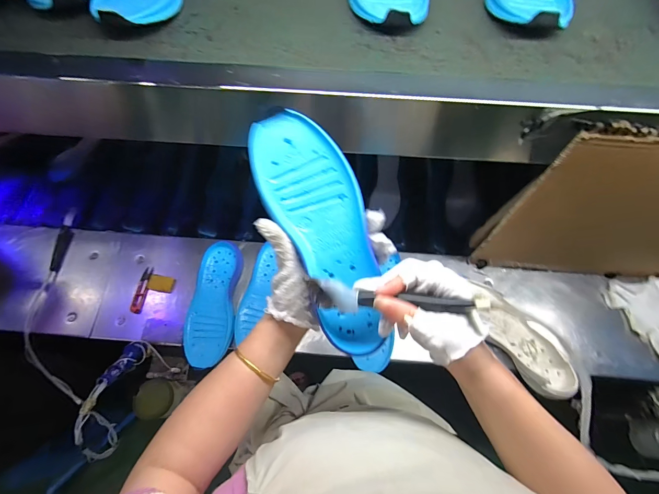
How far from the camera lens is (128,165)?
82.9cm

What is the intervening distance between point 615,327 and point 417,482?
0.71m

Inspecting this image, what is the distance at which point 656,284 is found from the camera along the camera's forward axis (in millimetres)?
713

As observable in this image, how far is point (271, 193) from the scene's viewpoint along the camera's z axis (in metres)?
0.33

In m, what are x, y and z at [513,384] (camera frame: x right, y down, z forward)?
(0.164, 0.123, 0.287)

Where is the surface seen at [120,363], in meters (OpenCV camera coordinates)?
(-0.354, 0.197, 0.546)

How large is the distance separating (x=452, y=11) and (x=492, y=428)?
19.74 inches

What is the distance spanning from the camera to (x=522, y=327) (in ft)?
2.14

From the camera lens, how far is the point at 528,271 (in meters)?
0.73

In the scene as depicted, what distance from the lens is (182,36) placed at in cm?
41.1

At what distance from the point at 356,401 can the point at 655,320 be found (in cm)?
69.1

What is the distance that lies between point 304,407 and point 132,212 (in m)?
0.67

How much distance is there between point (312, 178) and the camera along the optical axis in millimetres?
340

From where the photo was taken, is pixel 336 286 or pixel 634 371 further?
pixel 634 371

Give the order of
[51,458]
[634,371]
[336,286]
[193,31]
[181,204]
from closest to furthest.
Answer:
[336,286] → [193,31] → [634,371] → [181,204] → [51,458]

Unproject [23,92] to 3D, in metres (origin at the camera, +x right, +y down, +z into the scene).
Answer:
(-0.794, -0.401, 0.835)

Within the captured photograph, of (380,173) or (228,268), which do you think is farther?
(380,173)

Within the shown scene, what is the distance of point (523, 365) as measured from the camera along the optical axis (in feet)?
2.02

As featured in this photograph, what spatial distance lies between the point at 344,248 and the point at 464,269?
48.8 cm

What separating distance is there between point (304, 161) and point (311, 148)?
0.01 meters

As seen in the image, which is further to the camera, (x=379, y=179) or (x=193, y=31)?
(x=379, y=179)

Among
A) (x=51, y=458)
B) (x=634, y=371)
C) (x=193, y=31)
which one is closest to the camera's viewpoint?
(x=193, y=31)

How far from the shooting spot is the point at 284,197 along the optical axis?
33.8cm
